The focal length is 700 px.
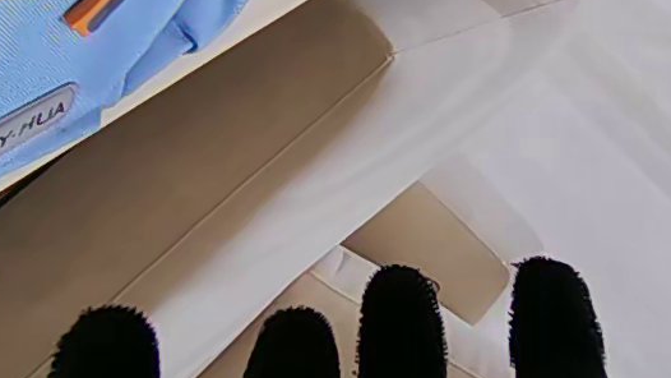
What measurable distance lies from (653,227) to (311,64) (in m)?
0.343

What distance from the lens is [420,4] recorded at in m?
0.654

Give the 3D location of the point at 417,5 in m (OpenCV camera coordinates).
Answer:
(0.080, -0.174, 0.653)

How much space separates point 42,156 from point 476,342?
338mm

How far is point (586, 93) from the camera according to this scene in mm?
658

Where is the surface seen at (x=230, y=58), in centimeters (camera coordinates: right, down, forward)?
(-8.1, -10.7, 58.4)

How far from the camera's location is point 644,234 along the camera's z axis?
0.604 m

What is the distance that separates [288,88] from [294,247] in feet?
0.446

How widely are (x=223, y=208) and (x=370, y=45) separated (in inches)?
7.71

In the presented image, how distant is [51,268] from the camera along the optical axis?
0.524 meters

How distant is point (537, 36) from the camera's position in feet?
2.210

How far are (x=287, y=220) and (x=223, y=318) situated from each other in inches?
3.31

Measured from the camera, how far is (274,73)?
1.927 ft

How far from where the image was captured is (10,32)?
9.52 inches

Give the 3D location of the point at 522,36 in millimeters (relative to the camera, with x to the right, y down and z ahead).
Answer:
(187, -152, 668)

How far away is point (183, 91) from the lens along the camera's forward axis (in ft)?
1.867

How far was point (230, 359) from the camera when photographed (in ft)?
1.720

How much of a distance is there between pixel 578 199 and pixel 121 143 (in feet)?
1.244
